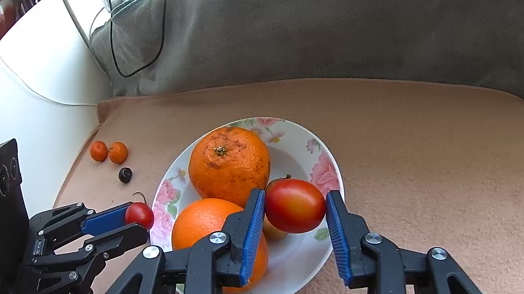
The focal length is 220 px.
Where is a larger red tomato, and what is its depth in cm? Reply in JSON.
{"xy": [295, 206], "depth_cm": 11.0}
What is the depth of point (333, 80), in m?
0.259
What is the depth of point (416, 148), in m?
0.186
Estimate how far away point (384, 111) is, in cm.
21.7
